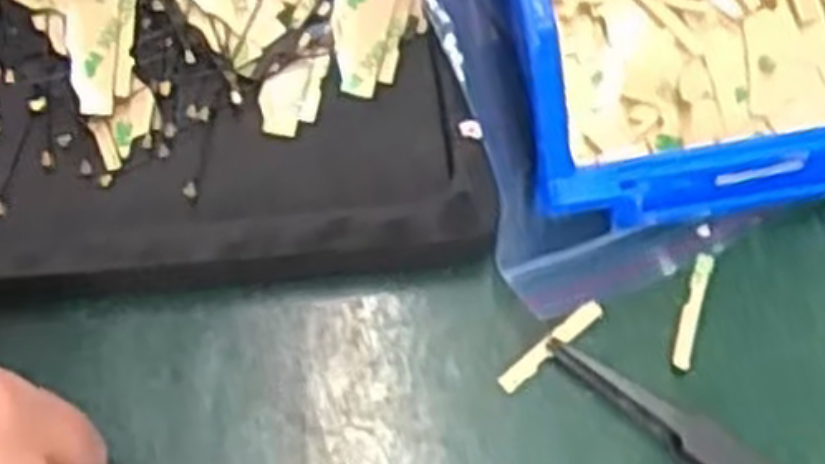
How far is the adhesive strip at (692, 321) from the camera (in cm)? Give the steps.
Edges: (705, 253), (677, 373)
True size ≈ 3.0 cm
Size in pixels = √((705 - 677)² + (373 - 253)²) = 123 px
Focal length ≈ 1200 px
Distance from the camera = focal length × true size / size in pixels = 1200 × 3.0 / 123 = 29.3 cm
